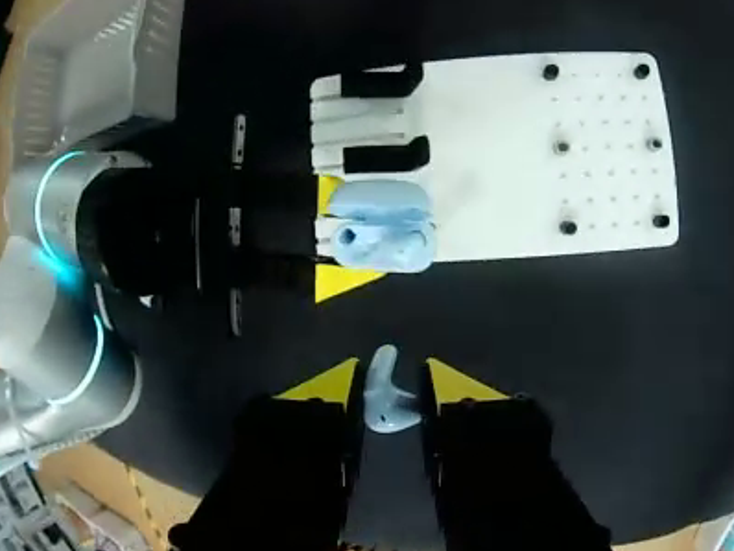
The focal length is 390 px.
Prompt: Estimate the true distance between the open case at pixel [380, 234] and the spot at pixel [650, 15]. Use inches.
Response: 12.1 in

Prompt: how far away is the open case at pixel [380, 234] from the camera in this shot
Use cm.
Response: 18.0 cm

